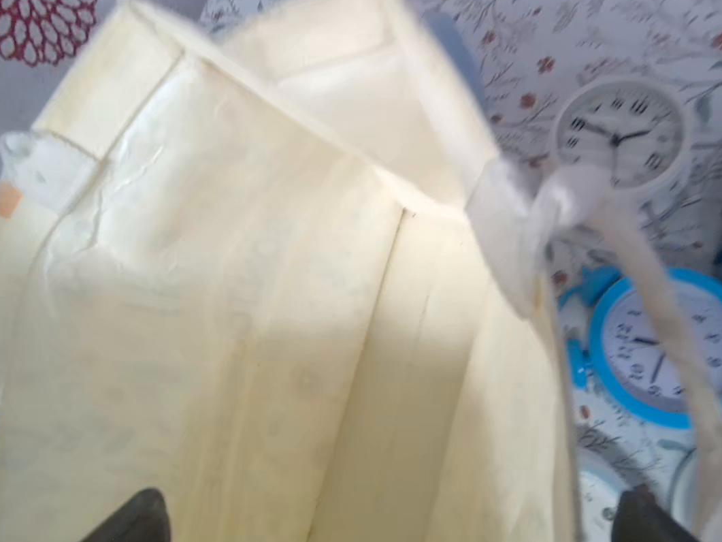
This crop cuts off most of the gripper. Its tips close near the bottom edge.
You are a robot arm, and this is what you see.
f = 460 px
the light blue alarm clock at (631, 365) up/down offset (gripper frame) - 0.13 meters down
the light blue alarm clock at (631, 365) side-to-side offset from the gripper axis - 0.17 meters to the right
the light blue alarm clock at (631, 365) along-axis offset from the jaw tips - 0.21 meters
